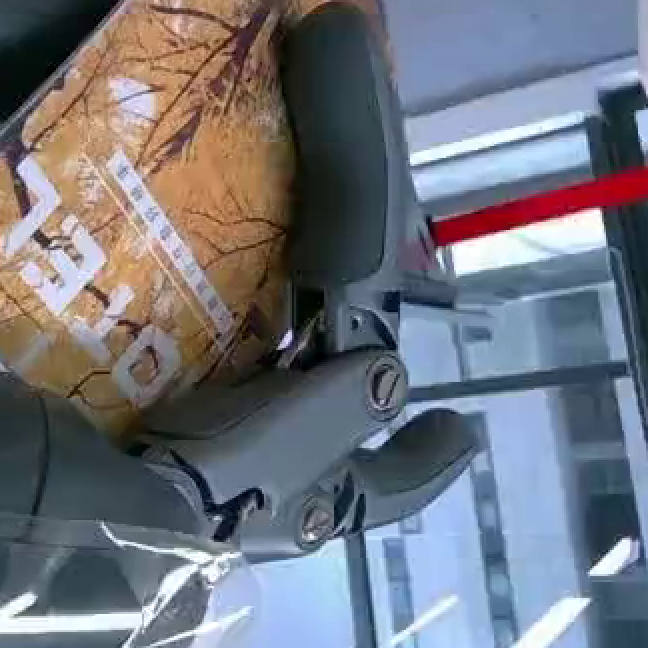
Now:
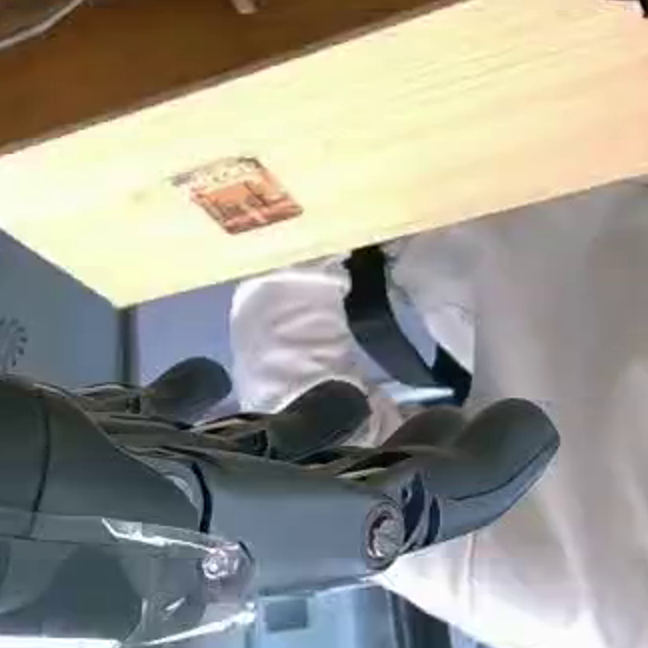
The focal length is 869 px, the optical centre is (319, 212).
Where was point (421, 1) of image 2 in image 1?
out of view
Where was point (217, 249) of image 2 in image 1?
out of view
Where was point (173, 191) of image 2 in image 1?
out of view
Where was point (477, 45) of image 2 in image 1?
out of view
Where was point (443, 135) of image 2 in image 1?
out of view
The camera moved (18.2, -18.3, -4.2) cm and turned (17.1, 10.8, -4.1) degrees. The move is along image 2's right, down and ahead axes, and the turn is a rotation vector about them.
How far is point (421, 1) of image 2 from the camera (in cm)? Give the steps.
Match in image 1: out of view, so can't triangulate
Depth by eye ~ 19.7 cm
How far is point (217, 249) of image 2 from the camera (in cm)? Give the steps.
Match in image 1: out of view, so can't triangulate
Depth by eye ~ 60.7 cm
